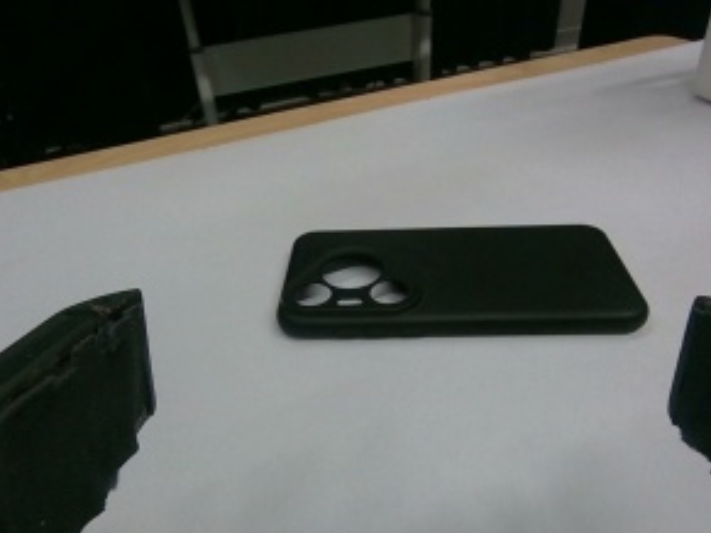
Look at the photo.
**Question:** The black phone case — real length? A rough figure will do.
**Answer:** It's about 16 cm long.

